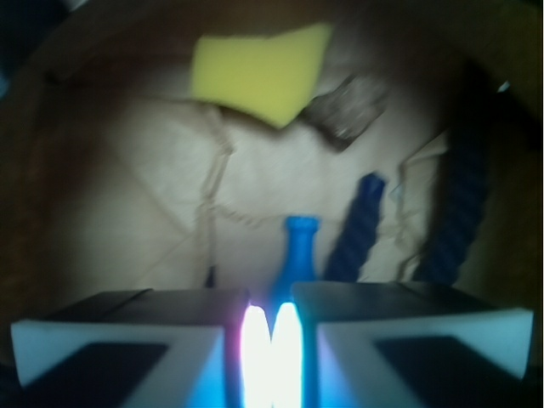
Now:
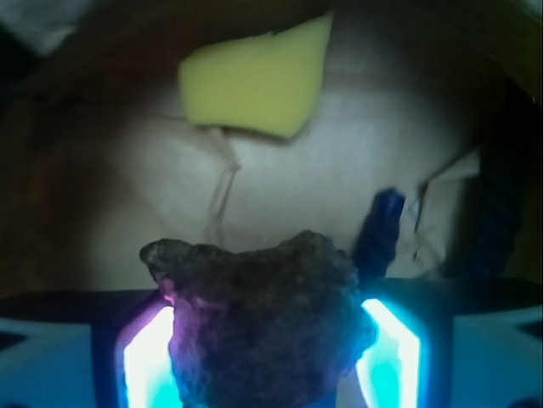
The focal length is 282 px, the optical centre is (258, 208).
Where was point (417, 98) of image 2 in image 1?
[396, 89]
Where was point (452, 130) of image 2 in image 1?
[429, 119]
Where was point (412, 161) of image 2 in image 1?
[393, 147]
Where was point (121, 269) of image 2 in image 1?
[112, 249]
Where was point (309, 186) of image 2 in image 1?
[299, 170]
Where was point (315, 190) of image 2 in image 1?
[304, 174]
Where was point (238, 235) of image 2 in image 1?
[230, 216]
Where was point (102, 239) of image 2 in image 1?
[95, 218]
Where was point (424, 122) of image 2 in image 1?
[403, 111]
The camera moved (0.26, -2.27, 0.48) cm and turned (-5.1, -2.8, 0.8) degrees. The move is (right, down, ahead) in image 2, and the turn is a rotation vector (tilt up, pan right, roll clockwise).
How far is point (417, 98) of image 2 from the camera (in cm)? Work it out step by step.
Match in image 1: (396, 89)
Lens distortion: too large to triangulate
Depth by eye ≈ 12.3 cm
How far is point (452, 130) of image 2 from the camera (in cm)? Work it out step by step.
Match in image 1: (429, 119)
Lens distortion: too large to triangulate
Depth by eye ≈ 12.6 cm
